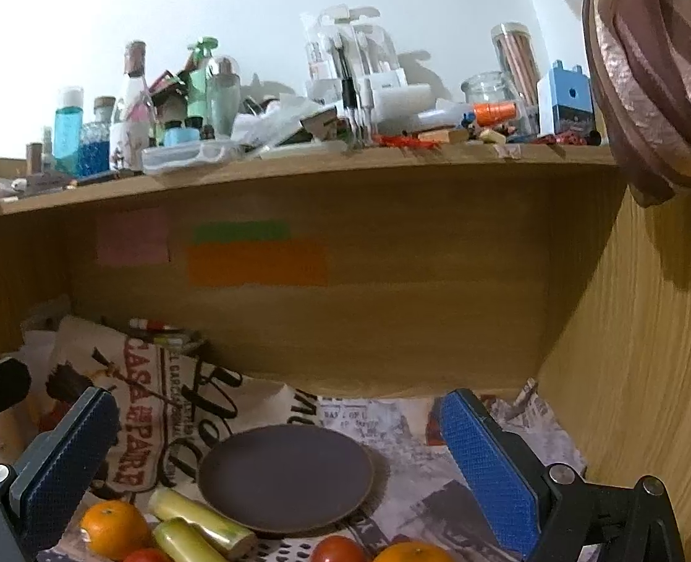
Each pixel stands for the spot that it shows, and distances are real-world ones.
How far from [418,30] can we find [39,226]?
26.93 inches

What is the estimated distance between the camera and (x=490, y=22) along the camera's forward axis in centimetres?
45.4

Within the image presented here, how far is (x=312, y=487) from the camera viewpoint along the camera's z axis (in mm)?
375

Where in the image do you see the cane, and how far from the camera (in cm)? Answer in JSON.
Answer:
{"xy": [206, 557], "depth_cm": 22.5}

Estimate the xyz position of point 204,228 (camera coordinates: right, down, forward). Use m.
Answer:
(-0.205, -0.078, 0.529)

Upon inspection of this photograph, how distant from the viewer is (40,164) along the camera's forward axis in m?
0.35

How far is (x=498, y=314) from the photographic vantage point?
1.681 feet

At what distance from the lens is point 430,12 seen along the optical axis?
0.46 metres

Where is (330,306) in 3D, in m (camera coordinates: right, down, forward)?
(-0.021, 0.035, 0.534)

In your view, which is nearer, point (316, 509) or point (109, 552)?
point (109, 552)

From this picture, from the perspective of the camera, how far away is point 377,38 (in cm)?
42.5

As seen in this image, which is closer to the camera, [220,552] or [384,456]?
[220,552]

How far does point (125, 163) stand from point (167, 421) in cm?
33.4

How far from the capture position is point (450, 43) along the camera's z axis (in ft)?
1.53

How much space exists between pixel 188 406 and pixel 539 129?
549 millimetres

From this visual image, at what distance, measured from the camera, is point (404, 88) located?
0.35 metres

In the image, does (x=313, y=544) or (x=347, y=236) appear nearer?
(x=313, y=544)

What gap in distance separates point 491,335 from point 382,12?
49.4 cm
